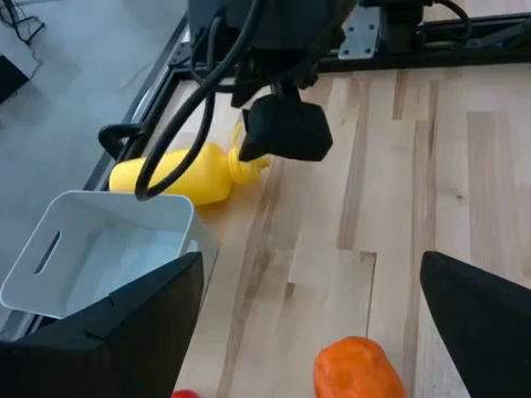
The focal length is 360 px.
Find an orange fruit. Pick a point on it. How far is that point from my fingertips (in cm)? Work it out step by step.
Where the fingertips would meet: pixel (315, 265), depth ≈ 11.0 cm
Orange fruit: pixel (360, 366), depth ≈ 26.3 cm
Forward = object depth − fingertip depth = 26.3 − 11.0 = 15.3 cm
Right of the fingertips ≈ 4.7 cm
Down from the fingertips ≈ 10.2 cm
Total distance = √(forward² + right² + down²) = √(15.3² + 4.7² + 10.2²) = 19.0 cm
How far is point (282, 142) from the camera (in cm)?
26.3
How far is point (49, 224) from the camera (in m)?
0.413
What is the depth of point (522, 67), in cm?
44.3
